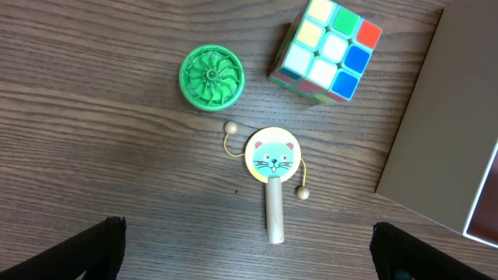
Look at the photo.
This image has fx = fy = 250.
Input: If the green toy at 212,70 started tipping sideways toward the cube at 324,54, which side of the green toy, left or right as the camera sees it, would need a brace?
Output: Right
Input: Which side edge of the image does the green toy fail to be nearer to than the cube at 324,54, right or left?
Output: Right
